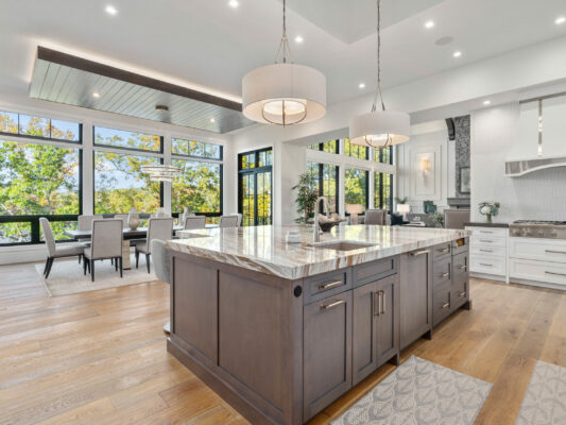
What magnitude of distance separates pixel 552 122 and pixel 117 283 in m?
6.47

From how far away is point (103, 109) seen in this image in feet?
19.5

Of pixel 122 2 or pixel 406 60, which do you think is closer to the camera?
pixel 122 2

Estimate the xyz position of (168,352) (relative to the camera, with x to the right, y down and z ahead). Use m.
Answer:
(-0.89, 1.08, 2.29)

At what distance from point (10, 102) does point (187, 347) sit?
665cm

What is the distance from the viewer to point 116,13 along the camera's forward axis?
3454mm

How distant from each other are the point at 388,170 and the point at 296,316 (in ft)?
37.1

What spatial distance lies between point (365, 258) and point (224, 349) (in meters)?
0.98

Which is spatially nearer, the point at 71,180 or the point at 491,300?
the point at 491,300

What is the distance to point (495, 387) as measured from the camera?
1809mm

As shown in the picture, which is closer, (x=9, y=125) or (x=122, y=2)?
(x=122, y=2)

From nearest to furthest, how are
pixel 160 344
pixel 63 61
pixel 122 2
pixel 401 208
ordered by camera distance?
pixel 160 344, pixel 122 2, pixel 63 61, pixel 401 208

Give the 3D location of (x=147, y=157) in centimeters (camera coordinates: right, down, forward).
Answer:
(-340, -137, 740)

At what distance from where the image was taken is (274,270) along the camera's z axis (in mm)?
1352

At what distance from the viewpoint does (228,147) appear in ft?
29.4

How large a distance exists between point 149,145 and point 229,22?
4.72m

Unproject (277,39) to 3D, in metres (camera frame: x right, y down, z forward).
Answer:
(-0.07, -2.35, 4.01)

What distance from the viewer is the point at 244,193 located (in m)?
8.88

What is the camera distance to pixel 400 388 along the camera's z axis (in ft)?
5.89

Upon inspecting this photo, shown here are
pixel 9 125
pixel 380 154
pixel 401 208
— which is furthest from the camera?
pixel 380 154

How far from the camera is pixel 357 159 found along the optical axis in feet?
33.2

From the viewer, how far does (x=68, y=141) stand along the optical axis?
6.36 m

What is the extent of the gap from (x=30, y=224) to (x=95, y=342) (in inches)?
202
